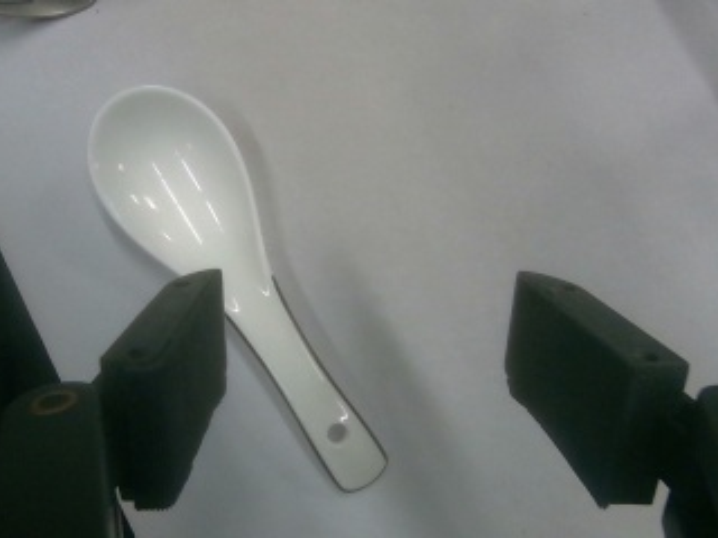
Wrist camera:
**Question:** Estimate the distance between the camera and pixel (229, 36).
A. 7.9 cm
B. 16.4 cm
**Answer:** B

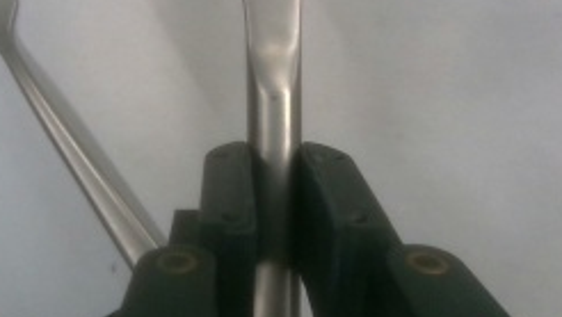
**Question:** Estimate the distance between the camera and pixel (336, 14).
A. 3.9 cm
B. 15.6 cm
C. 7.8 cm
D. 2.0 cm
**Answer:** B

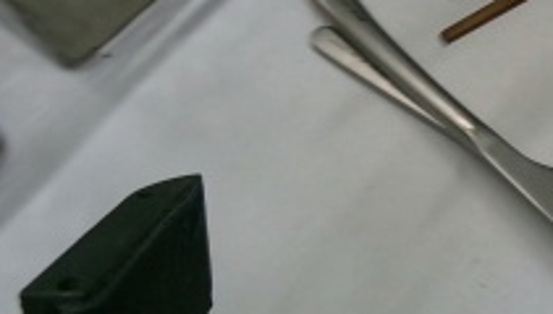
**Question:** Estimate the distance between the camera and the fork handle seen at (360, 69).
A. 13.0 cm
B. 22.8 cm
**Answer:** B

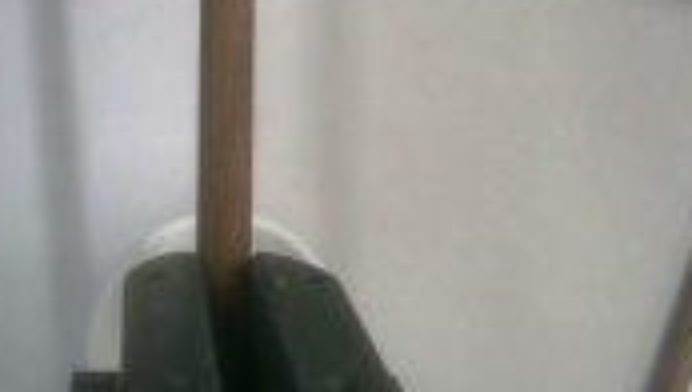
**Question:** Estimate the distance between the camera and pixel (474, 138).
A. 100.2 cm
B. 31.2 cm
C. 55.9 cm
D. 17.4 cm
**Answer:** D

